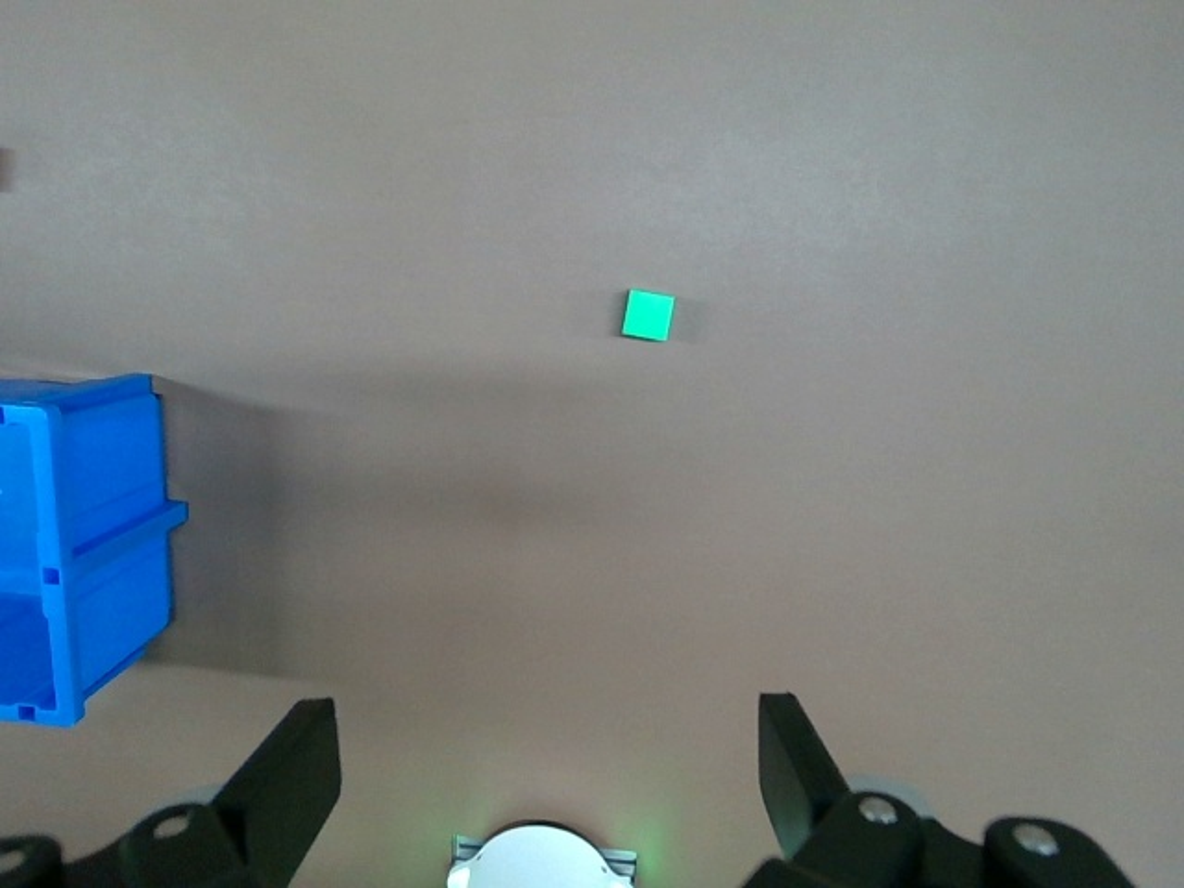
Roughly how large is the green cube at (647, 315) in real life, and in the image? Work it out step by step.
Physical span ≈ 3.9 cm
Edges: (623, 312), (673, 320)
Span in pixels = sqrt((673 - 623)^2 + (320 - 312)^2) = 51 px
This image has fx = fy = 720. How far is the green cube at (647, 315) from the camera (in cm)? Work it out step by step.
Distance = focal length * physical span / span in pixels = 720 * 3.9 / 51 = 55.1 cm
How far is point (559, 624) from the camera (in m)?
0.659
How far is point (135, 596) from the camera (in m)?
0.616
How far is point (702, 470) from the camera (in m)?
0.615
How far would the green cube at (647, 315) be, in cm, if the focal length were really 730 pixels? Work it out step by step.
Distance = focal length * physical span / span in pixels = 730 * 3.9 / 51 = 55.8 cm
